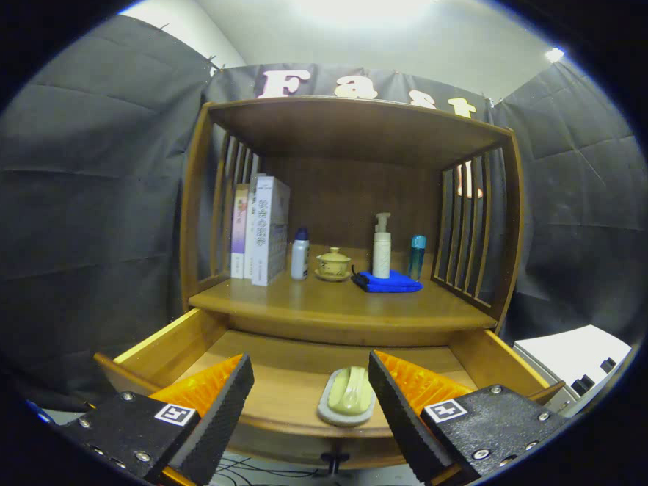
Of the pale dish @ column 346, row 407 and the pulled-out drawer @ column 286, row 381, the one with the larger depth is the pulled-out drawer.
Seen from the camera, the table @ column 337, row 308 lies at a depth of 38.1 centimetres.
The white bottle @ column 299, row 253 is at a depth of 53.6 centimetres.
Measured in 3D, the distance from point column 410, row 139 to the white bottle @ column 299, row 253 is 37.2 centimetres.
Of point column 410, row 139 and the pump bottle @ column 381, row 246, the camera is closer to point column 410, row 139.
